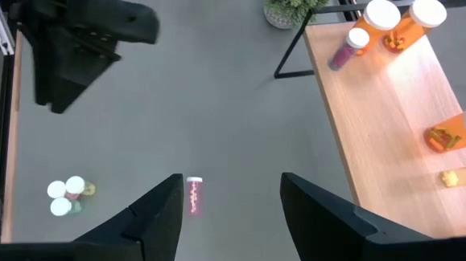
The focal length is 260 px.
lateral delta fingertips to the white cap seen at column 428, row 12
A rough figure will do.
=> 11 inches to the right
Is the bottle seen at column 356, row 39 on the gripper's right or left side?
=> right
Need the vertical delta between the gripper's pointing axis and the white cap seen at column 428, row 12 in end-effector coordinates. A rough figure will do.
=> 4 inches up
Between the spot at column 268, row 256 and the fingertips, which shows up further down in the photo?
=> the spot at column 268, row 256
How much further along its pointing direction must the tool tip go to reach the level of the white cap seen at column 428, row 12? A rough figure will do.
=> 11 inches
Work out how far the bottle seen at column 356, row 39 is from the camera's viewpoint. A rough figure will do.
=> 13 inches
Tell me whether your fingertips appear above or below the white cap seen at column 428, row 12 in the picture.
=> below
